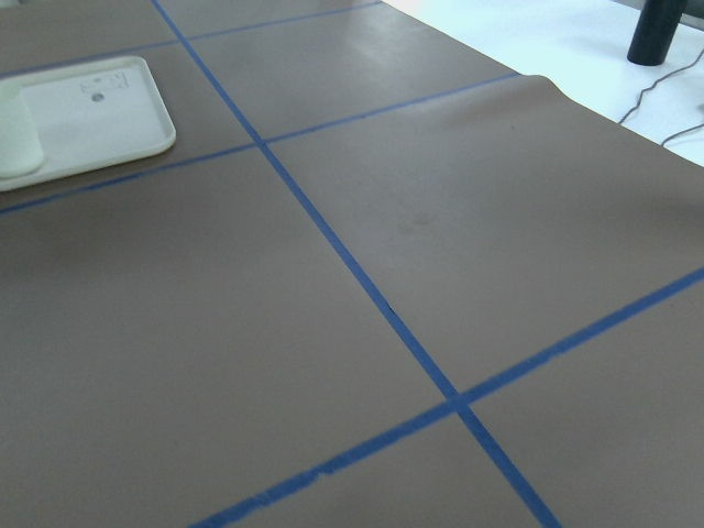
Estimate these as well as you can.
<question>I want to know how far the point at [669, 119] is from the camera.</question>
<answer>83.0 centimetres</answer>
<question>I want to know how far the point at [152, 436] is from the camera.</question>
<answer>33.2 centimetres</answer>
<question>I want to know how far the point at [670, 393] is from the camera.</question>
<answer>34.6 centimetres</answer>
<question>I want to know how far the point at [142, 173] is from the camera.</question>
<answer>56.9 centimetres</answer>
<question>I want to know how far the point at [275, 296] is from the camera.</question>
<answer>42.3 centimetres</answer>
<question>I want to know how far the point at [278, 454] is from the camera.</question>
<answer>32.1 centimetres</answer>
